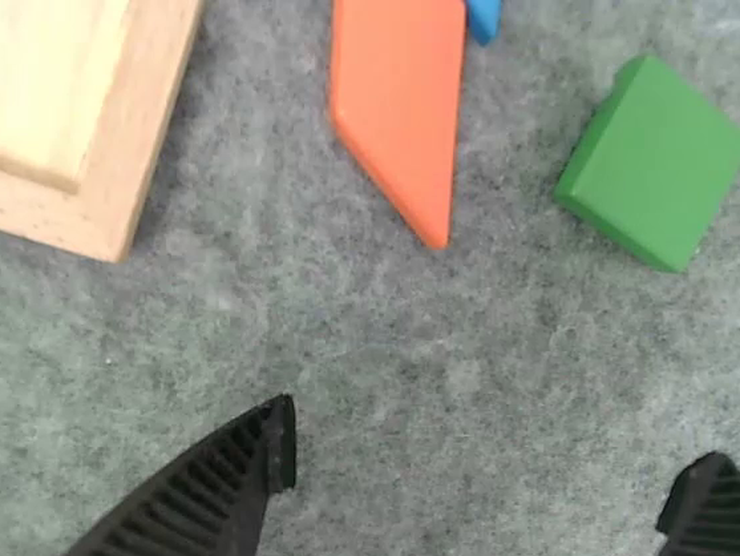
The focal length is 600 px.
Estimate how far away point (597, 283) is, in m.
0.145
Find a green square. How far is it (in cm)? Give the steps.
Position in the image: (658, 160)
Endpoints: (611, 238), (697, 92)
Size in the image = sqrt((697 - 611)^2 + (238 - 92)^2) = 169 px
Physical size ≈ 3.6 cm
Depth = focal length * physical size / size in the image = 600 * 3.6 / 169 = 12.8 cm
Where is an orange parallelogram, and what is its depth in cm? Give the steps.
Position in the image: (404, 93)
Endpoints: (333, 121), (458, 124)
Size in the image = sqrt((458 - 333)^2 + (124 - 121)^2) = 125 px
Physical size ≈ 2.6 cm
Depth = focal length * physical size / size in the image = 600 * 2.6 / 125 = 12.5 cm
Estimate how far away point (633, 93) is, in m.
0.130
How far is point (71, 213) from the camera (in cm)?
10.6
